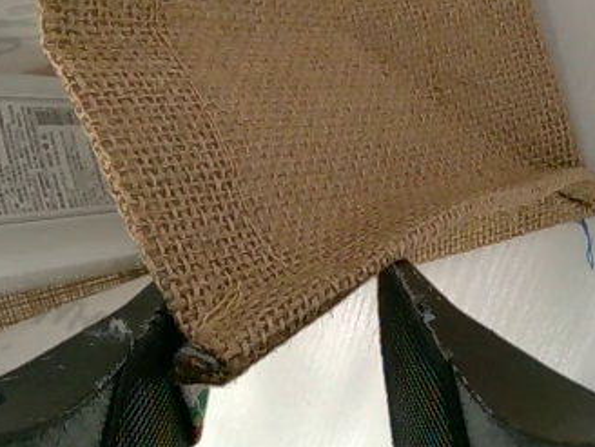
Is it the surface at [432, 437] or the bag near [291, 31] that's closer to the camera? The surface at [432, 437].
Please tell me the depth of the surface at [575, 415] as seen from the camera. Around 7.1 cm.
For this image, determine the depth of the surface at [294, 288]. Around 11.8 cm.
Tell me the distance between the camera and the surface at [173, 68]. Around 13.0 cm.
